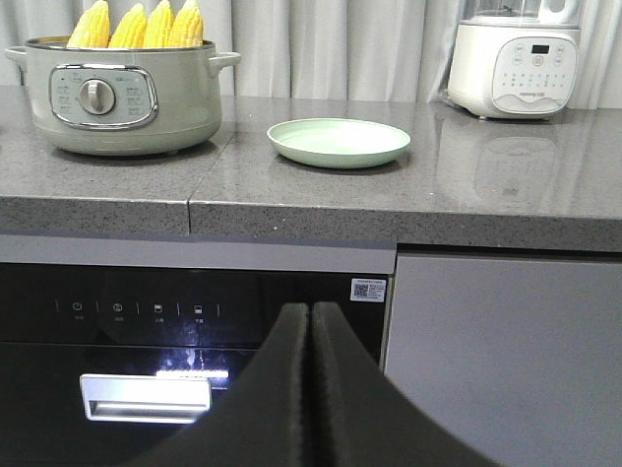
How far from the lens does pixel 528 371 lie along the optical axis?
0.62 metres

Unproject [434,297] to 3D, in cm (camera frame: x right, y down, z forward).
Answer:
(14.3, 7.4, 57.2)

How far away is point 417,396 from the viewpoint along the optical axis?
2.093 ft

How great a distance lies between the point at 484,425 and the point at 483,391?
0.06 metres

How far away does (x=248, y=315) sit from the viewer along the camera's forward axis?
23.22 inches

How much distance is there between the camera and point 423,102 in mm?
1083

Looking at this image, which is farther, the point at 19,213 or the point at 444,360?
the point at 444,360

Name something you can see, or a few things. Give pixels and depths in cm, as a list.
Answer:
- mint green plate [339,142]: 71.7 cm
- white appliance [516,54]: 84.6 cm
- corn [141,27]: 72.0 cm

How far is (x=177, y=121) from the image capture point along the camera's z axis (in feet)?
2.00

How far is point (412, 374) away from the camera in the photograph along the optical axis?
0.62 metres

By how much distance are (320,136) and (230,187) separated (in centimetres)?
23.1

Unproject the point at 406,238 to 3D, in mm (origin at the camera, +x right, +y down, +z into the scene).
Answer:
(104, 6, 529)

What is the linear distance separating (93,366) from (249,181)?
0.31 meters

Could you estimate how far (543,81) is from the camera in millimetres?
865

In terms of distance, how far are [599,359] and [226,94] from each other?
87.0 centimetres

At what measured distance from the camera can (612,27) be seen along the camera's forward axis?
3.267 ft

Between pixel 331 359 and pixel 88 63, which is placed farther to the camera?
pixel 88 63
